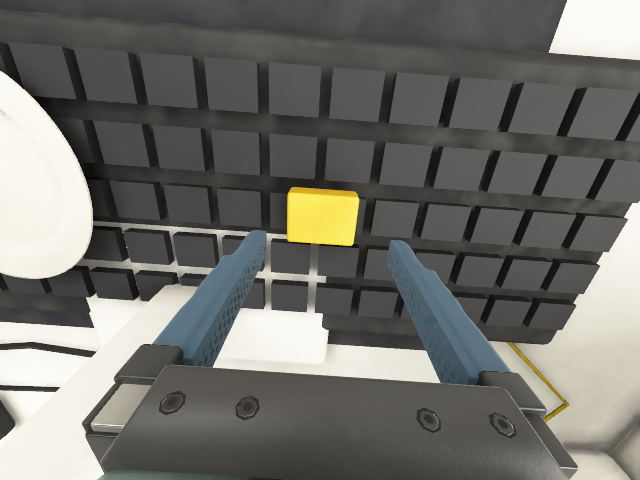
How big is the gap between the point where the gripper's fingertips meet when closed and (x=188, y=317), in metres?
0.098

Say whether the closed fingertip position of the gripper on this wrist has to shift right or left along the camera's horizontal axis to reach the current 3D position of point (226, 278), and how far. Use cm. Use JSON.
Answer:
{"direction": "left", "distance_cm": 4.6}

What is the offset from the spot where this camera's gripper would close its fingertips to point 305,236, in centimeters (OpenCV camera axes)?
(-1.8, -0.8, 5.2)

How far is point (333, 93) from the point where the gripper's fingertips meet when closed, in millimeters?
124

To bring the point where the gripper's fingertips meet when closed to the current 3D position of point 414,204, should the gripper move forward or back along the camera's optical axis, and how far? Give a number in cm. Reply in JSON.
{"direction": "forward", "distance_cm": 6.4}

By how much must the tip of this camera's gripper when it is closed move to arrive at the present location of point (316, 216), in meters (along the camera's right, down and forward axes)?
(-0.008, -0.024, 0.045)

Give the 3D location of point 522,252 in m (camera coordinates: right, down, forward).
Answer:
(0.210, 0.013, 0.261)

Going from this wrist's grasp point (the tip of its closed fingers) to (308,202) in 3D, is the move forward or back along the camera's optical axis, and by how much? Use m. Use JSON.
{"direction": "forward", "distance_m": 0.040}

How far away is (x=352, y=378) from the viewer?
5.9 centimetres

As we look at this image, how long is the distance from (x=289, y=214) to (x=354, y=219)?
0.182ft

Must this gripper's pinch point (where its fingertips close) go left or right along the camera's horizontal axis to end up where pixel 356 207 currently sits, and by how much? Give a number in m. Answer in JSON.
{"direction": "right", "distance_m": 0.025}

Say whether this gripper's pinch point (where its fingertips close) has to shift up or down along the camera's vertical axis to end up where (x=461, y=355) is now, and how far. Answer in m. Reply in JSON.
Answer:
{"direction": "down", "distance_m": 0.033}

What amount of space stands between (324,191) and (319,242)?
45mm

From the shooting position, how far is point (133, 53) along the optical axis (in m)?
0.198

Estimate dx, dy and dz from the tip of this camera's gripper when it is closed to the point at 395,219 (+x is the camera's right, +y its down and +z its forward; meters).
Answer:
(0.067, -0.024, 0.071)

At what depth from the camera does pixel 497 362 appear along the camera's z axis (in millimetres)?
78

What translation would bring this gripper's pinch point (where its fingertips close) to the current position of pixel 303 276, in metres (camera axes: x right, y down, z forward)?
(-0.023, 0.036, 0.110)

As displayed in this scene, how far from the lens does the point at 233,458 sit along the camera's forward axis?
0.141 ft

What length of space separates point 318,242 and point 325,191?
0.045 meters

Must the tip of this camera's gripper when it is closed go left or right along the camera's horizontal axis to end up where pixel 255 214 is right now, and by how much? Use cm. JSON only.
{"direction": "left", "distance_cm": 6.7}
